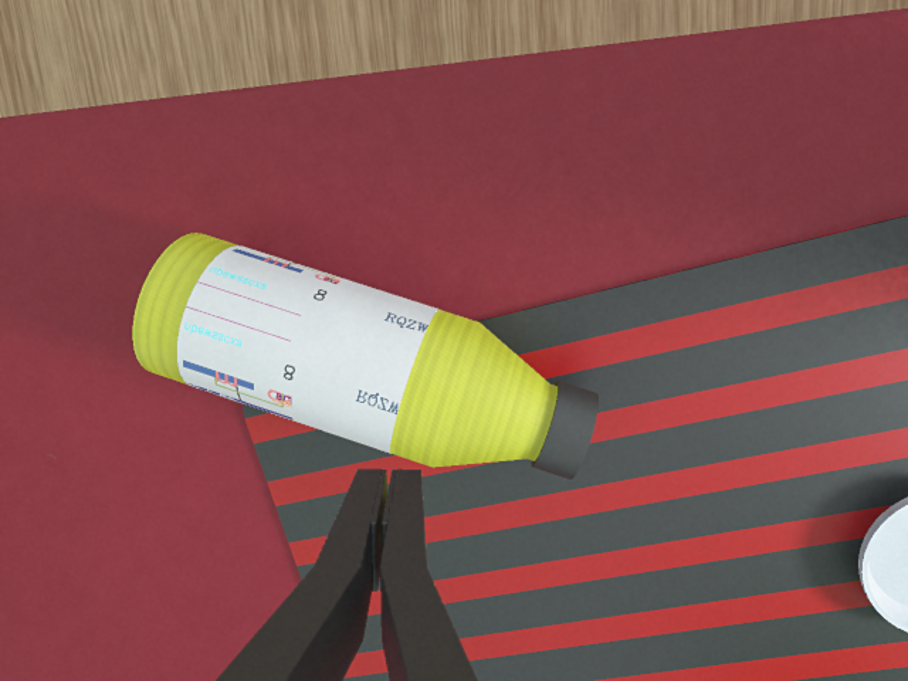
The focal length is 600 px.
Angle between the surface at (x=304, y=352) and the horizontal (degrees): 14
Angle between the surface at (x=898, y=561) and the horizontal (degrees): 0
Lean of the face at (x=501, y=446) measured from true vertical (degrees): 59
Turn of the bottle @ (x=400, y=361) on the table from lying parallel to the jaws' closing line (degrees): 16
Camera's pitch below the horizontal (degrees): 75
